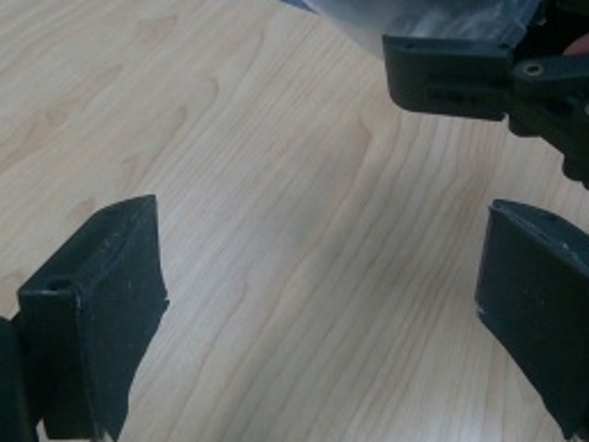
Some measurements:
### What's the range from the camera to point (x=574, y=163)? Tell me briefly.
Looks like 0.129 m.

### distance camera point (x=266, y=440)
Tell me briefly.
I'd estimate 0.193 m.

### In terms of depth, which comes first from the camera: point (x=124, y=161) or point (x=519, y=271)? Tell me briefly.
Going with point (x=519, y=271).

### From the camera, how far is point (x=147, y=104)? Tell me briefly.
Point (x=147, y=104) sits about 0.297 m away.

